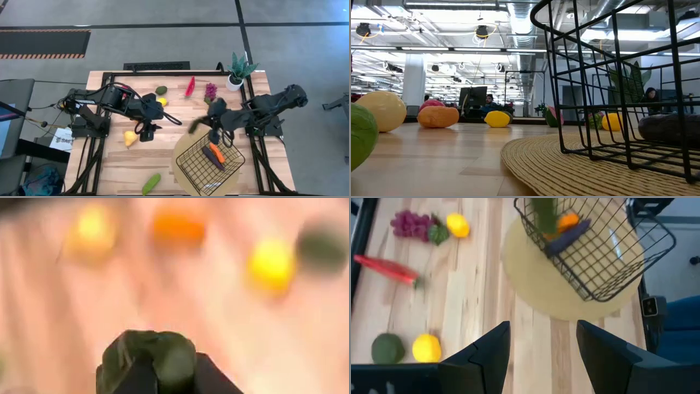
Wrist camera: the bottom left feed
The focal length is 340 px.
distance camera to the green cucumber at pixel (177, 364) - 9.2 cm.
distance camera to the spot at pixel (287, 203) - 60.6 cm.
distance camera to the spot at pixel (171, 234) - 54.0 cm.
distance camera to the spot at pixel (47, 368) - 45.5 cm.
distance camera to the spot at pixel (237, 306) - 50.4 cm.
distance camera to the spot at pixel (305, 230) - 52.7 cm.
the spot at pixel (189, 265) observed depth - 54.4 cm.
